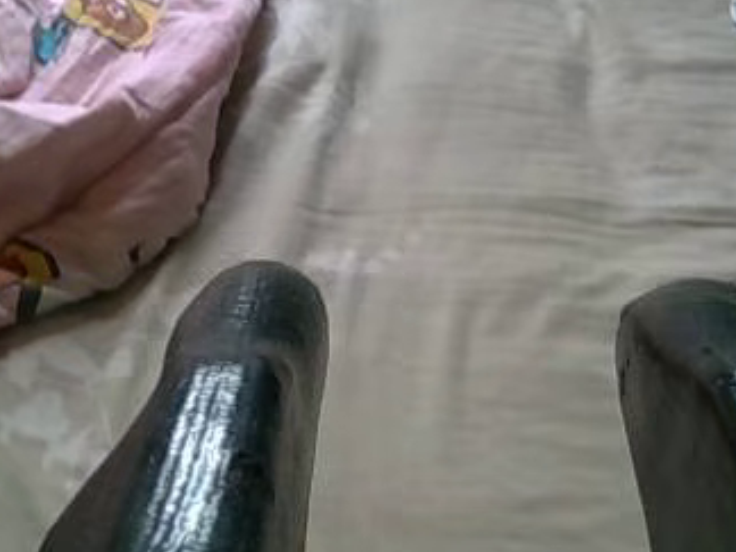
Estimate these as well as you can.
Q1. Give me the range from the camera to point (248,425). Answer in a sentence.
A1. The estimated depth of point (248,425) from the camera is 68 millimeters.

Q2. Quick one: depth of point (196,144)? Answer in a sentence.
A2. The z-distance from the camera to point (196,144) is 517 millimeters.

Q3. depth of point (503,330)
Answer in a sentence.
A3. Point (503,330) lies at roughly 474 millimeters from the camera.

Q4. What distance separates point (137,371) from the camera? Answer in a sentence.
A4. From the look of it, point (137,371) is 453 millimeters from the camera.

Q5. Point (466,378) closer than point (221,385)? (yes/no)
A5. no

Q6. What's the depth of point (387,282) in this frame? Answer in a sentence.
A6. The estimated depth of point (387,282) from the camera is 498 millimeters.

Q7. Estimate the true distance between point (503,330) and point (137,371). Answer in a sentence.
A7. The distance from point (503,330) to point (137,371) is 185 millimeters.

